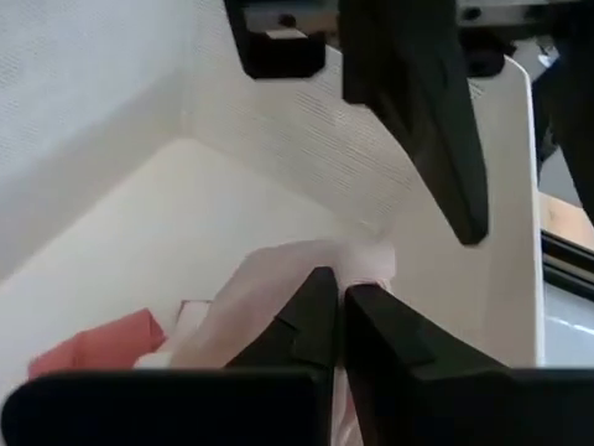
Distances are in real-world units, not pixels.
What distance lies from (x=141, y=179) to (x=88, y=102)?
0.107 metres

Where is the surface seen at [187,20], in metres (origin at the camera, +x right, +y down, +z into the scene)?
(-0.101, -0.187, 0.369)

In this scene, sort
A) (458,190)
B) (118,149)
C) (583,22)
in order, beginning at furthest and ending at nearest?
(118,149) > (583,22) > (458,190)

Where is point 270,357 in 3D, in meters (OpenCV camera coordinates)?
(-0.004, 0.020, 0.061)

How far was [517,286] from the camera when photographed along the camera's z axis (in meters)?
0.155

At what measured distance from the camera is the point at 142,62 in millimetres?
344

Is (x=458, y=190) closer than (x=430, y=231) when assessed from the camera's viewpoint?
Yes

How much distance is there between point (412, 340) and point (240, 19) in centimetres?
12.1

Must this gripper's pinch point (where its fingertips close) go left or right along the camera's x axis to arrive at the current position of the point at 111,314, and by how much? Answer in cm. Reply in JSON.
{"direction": "left", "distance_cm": 15.1}

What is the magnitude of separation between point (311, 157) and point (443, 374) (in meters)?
0.376

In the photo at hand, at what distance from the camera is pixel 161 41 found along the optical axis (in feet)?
1.162

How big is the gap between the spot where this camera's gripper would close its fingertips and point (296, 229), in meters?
0.302

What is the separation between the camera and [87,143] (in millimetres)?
325

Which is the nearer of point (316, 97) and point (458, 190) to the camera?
point (458, 190)

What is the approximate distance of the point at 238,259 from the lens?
36.9 centimetres

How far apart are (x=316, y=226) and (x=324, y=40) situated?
277mm

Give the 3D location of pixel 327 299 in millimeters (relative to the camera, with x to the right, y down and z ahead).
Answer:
(6, 16, 84)

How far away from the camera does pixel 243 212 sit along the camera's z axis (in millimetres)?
407

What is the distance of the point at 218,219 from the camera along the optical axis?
39.2 centimetres

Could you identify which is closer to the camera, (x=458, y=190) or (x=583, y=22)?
(x=458, y=190)

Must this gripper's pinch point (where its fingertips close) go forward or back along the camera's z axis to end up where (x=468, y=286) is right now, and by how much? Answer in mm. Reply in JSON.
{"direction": "forward", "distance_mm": 83}

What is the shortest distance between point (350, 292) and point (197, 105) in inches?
15.32

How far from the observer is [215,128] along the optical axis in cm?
44.0

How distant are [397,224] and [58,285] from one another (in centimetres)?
29.6

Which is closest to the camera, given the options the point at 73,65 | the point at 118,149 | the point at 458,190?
the point at 458,190

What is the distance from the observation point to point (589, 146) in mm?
113

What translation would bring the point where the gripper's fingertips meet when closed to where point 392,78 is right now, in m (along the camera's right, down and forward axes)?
(0.020, -0.063, 0.014)
